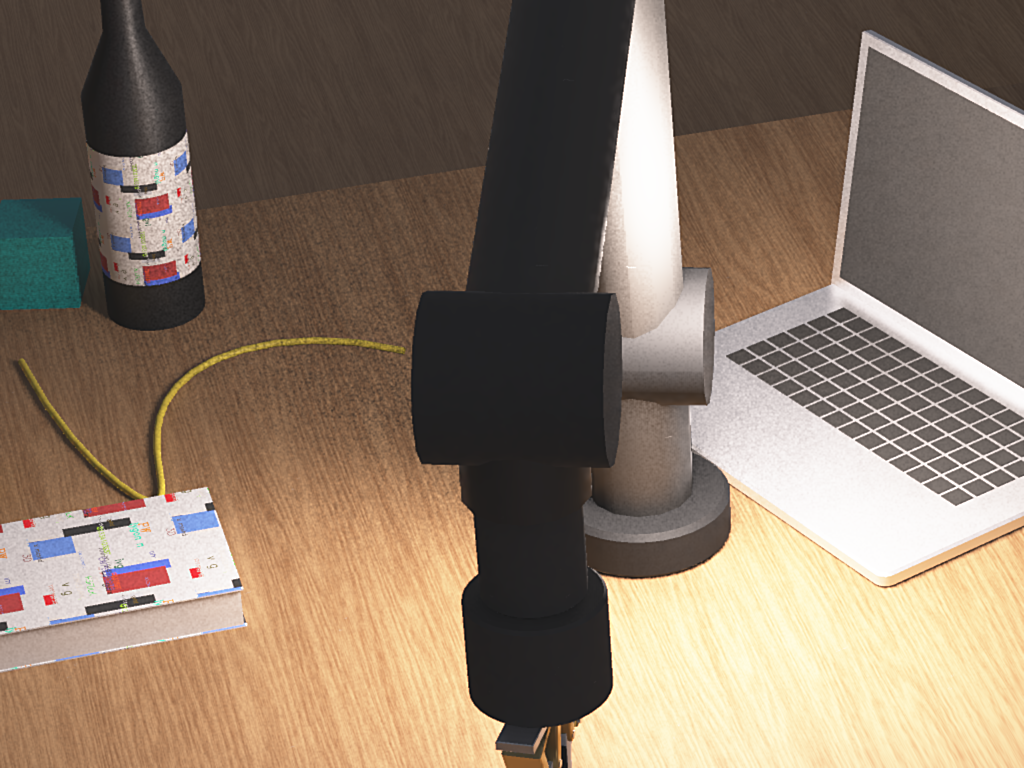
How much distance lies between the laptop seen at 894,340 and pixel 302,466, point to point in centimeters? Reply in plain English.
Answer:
Somewhere around 45 cm.
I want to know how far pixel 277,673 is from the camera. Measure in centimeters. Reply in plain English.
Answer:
It's 263 cm away.
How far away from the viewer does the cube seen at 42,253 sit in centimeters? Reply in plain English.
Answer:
Around 305 cm.
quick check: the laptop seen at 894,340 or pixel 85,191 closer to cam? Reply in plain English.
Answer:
The laptop seen at 894,340 sits closer.
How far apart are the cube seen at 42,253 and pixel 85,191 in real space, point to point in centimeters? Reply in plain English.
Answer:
Around 174 cm, point to point.
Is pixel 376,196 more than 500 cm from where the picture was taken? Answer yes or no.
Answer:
no
